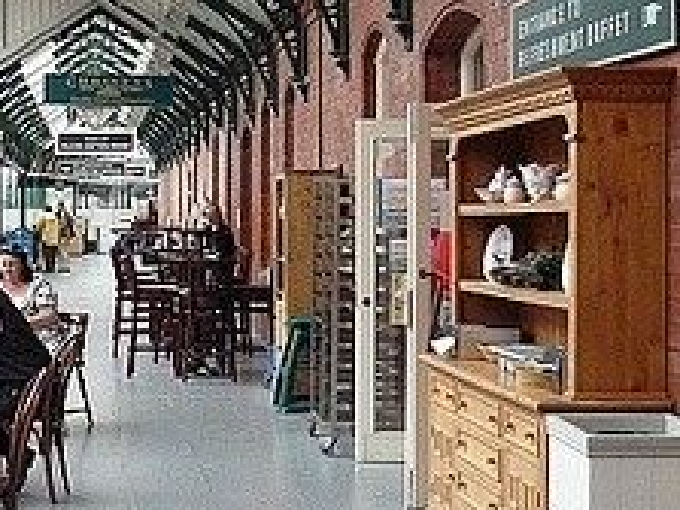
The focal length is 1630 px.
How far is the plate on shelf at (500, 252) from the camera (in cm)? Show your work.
Endpoints: (503, 223), (494, 281)
Physical size: about 23.9 cm
Apparent size = sqrt((503 - 494)^2 + (281 - 223)^2) = 59 px
Distance = focal length * physical size / apparent size = 1630 * 23.9 / 59 = 660.3 cm
